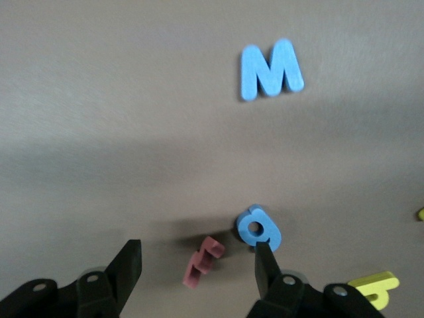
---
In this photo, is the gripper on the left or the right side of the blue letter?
left
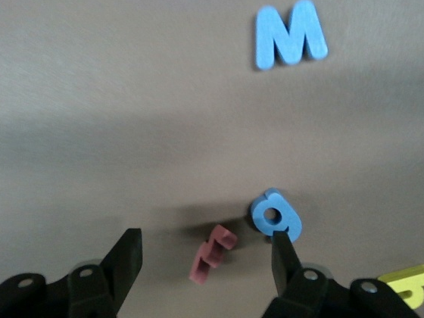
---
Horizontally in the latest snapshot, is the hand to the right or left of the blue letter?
left
